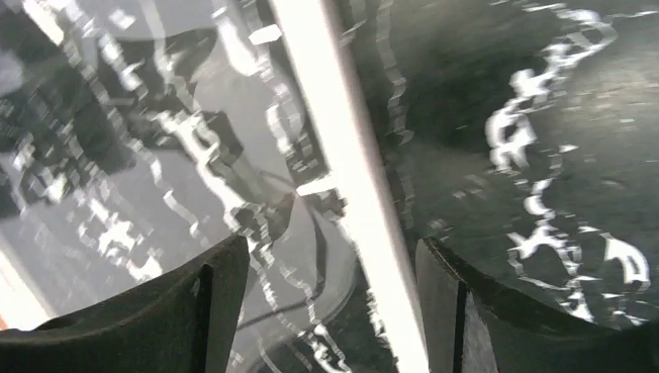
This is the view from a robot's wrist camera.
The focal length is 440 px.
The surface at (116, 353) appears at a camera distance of 7 centimeters.
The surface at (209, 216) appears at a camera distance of 26 centimeters.
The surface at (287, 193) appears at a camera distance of 23 centimeters.
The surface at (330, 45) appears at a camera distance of 19 centimeters.
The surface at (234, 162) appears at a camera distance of 23 centimeters.
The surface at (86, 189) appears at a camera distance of 29 centimeters.
